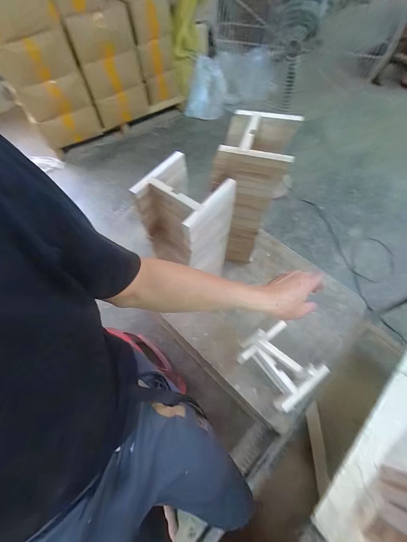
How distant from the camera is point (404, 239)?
1.378 metres

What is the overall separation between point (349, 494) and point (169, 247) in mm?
601

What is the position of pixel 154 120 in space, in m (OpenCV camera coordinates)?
(-0.433, -1.336, 2.057)

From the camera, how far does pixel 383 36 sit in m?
1.137

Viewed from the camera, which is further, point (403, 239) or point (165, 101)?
point (165, 101)

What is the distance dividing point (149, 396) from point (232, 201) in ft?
1.442

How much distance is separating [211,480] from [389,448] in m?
0.324

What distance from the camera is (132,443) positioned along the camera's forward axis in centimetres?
44.1

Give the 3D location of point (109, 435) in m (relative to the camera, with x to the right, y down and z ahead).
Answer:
(-0.150, 0.263, 0.369)

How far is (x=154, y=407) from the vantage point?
449 mm

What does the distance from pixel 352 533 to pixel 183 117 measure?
2463 mm

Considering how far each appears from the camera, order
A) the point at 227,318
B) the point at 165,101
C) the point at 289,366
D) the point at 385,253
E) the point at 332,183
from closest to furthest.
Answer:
the point at 289,366
the point at 227,318
the point at 385,253
the point at 332,183
the point at 165,101

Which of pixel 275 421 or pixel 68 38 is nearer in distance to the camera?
pixel 275 421

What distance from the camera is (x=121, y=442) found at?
41.0cm

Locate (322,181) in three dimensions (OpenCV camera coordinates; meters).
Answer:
(0.868, -0.653, 1.694)

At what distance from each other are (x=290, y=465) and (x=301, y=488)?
0.071 m

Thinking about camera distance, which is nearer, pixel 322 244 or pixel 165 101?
pixel 322 244

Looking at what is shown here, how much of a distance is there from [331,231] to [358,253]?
0.196 m

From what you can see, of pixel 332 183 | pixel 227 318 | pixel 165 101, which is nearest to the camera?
pixel 227 318

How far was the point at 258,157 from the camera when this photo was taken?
461 mm

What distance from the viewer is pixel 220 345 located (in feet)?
2.300

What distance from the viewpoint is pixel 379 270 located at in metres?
1.259

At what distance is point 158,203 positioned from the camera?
517 mm
